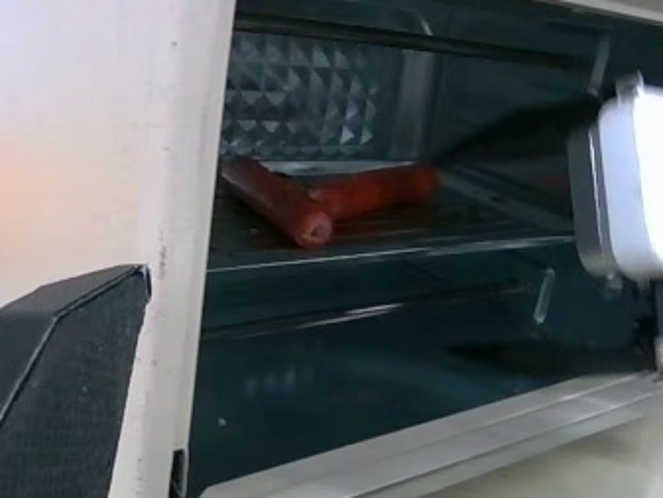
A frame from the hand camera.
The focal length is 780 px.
measured distance the spot at pixel <87, 487> to the spot at pixel <148, 256> (centimeters) = 10
z offset the spot at pixel <481, 459> from the spot at pixel <148, 256> (centimeters) = 7
closer to camera (the spot at pixel <87, 487> vs the spot at pixel <628, 209>) = spot at pixel <87, 487>
